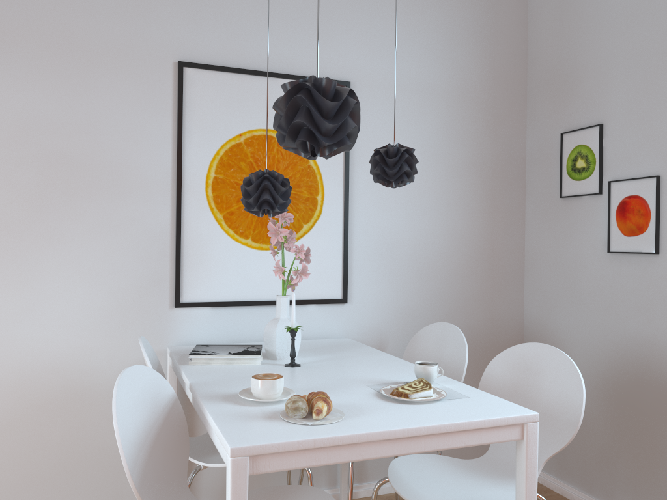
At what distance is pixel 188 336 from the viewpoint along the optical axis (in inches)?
98.2

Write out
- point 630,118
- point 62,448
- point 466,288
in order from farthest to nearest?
point 466,288 → point 630,118 → point 62,448

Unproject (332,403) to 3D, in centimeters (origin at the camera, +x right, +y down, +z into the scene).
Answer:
(5, 44, 159)

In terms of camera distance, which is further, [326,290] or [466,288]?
[466,288]

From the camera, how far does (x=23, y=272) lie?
2270 millimetres

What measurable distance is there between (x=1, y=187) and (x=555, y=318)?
2582mm

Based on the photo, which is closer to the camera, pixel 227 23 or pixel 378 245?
pixel 227 23

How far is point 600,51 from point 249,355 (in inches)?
82.7

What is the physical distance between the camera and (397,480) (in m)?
1.85

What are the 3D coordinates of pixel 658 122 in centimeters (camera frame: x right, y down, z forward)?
(141, -50, 238)

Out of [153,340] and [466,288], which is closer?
[153,340]

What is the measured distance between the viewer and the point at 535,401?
200cm

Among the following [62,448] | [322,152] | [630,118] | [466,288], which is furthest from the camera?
[466,288]

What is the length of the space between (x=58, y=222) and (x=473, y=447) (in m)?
2.29

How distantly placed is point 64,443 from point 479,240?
2.16 metres

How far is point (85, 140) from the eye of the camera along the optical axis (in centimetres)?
235

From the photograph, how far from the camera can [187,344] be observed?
249cm

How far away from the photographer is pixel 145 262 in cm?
243

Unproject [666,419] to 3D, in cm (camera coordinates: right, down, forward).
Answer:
(141, 71, 233)

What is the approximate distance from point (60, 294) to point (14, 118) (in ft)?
2.34

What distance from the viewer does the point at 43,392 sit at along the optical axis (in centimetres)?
230

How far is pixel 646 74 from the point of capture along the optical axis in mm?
2434

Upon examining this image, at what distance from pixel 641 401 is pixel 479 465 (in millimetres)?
909
